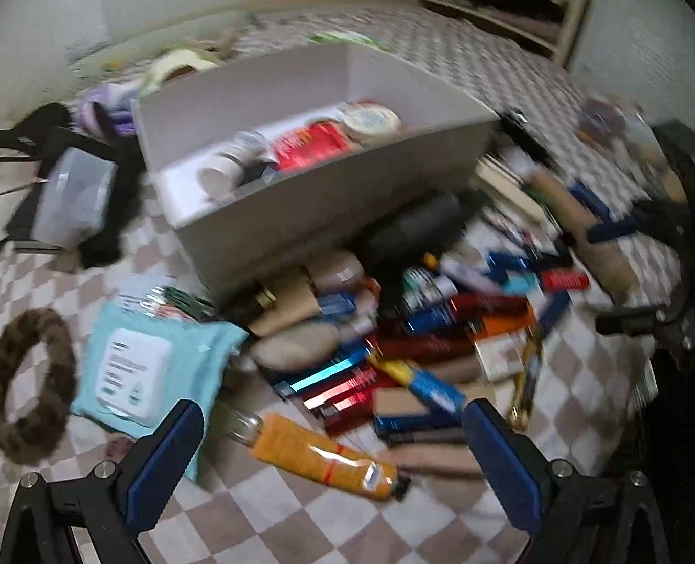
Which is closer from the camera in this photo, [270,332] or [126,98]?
[270,332]

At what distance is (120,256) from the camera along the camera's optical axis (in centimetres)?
28.4

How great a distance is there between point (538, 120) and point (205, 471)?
80.3 cm

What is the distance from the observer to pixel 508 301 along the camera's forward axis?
0.810 feet

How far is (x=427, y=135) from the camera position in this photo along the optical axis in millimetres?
227

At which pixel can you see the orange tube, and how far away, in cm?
[321,455], 18.7 cm

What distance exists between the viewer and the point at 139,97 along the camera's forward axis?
0.259 m

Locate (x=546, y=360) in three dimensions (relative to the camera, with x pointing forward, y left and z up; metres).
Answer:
(0.240, -0.184, -0.067)

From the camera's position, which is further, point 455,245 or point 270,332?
point 455,245

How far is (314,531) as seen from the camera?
159mm

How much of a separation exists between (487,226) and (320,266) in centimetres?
20.1

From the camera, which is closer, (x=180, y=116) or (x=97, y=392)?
(x=97, y=392)

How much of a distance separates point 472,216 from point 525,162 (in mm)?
143

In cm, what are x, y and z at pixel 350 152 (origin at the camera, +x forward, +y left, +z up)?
(19.8, -0.3, 8.7)

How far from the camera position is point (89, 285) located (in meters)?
0.258

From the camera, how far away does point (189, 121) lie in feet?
1.089

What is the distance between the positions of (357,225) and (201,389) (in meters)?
0.177

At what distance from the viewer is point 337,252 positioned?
0.267 m
